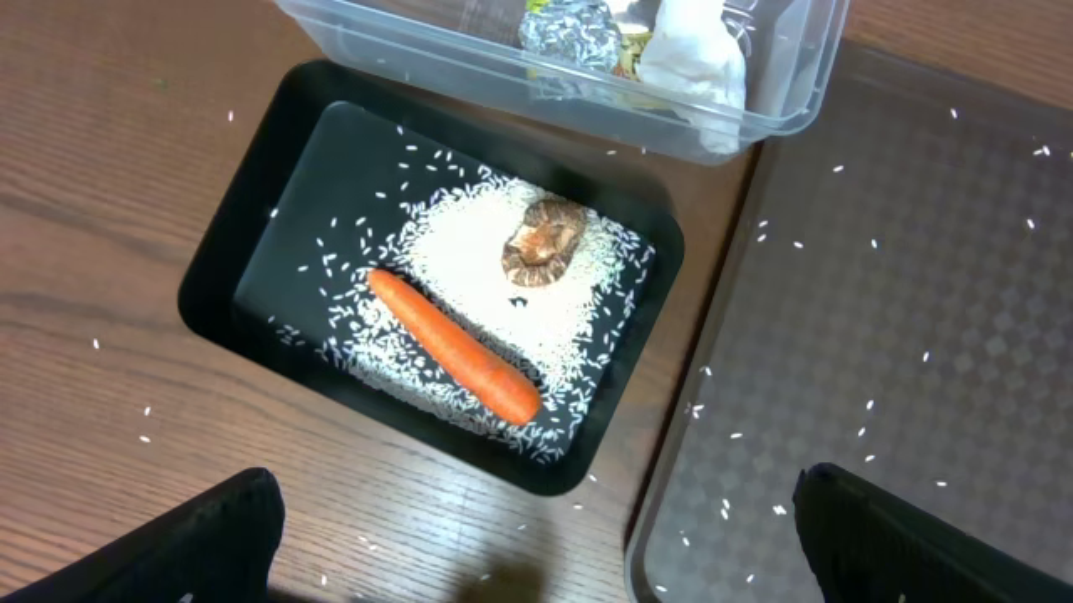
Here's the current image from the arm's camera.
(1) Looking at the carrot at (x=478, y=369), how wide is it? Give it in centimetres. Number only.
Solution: 2.5
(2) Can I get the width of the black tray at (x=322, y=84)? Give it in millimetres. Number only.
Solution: 283
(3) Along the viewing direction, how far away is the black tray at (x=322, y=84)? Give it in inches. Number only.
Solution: 14.3
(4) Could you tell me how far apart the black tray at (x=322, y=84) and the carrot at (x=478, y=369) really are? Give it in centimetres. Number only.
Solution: 21.8
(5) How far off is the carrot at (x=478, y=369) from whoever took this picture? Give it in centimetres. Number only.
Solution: 33.7
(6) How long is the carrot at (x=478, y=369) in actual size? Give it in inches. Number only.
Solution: 5.4
